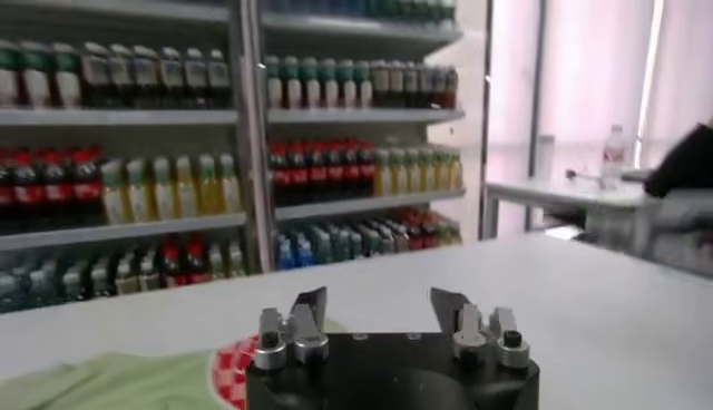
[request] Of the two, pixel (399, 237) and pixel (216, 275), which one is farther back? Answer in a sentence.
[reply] Depth comparison of pixel (399, 237) and pixel (216, 275): the farther is pixel (399, 237).
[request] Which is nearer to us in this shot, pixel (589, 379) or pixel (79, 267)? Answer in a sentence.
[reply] Of pixel (589, 379) and pixel (79, 267), nearest the camera position is pixel (589, 379).
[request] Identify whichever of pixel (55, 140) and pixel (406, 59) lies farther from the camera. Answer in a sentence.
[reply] Seen from the camera, of pixel (55, 140) and pixel (406, 59) the further one is pixel (406, 59).
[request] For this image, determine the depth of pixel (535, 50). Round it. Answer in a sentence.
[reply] Looking through the camera, pixel (535, 50) is about 2.5 meters away.
